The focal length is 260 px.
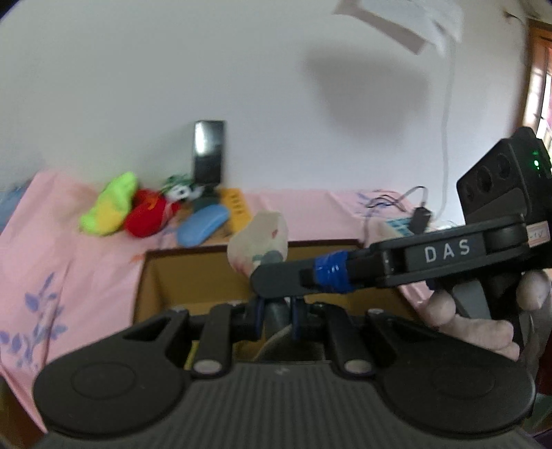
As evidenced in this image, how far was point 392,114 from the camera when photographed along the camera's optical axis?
0.733 m

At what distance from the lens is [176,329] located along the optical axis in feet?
0.252

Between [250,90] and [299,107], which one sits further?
[299,107]

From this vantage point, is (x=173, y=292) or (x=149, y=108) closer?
(x=173, y=292)

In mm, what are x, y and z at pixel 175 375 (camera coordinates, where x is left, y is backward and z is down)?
(27, -52, 36)

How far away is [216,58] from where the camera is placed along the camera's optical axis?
19.54 inches

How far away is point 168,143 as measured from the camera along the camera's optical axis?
0.574 m

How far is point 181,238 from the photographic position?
1.519 ft

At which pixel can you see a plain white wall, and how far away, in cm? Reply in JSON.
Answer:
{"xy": [145, 69], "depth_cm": 44.8}

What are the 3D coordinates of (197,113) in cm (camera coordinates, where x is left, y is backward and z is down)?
(21.5, -55.9, -28.4)

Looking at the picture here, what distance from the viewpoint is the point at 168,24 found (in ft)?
1.318

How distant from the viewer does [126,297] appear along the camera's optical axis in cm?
35.8

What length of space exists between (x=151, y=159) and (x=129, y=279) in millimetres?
335

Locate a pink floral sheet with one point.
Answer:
(62, 262)

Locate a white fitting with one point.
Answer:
[396,17]

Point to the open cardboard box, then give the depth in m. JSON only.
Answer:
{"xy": [193, 276], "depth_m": 0.346}

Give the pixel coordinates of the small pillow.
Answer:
(258,238)

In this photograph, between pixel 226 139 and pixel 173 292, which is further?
pixel 226 139

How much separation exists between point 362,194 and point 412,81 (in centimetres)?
44.1

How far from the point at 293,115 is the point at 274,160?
0.446 feet

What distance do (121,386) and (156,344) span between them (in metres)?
0.021

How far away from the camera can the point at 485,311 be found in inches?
4.66

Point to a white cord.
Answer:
(446, 114)
